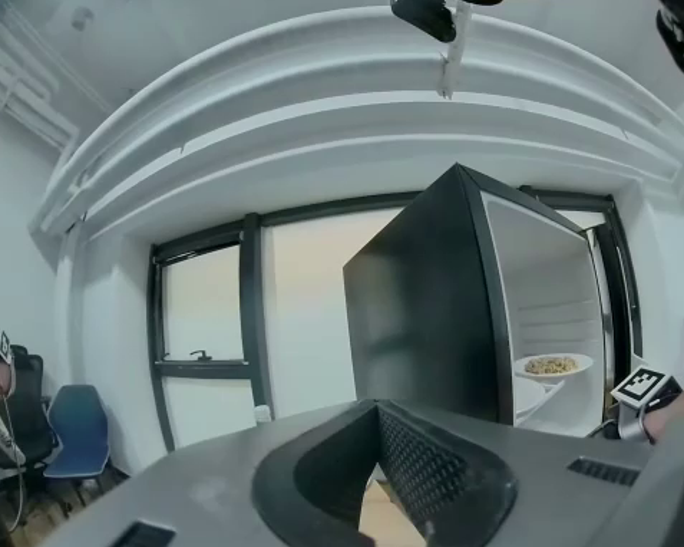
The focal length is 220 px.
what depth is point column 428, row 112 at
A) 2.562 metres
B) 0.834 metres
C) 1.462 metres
B) 0.834 metres
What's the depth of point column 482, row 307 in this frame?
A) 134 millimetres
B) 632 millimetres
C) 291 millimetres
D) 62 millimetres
A) 134 millimetres
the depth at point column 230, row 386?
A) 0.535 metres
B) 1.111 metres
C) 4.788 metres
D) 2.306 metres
B) 1.111 metres
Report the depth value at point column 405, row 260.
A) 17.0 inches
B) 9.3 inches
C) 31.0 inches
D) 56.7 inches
B) 9.3 inches
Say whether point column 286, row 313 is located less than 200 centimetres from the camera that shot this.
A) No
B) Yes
B) Yes
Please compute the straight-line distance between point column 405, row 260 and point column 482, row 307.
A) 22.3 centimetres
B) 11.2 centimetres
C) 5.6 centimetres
B) 11.2 centimetres
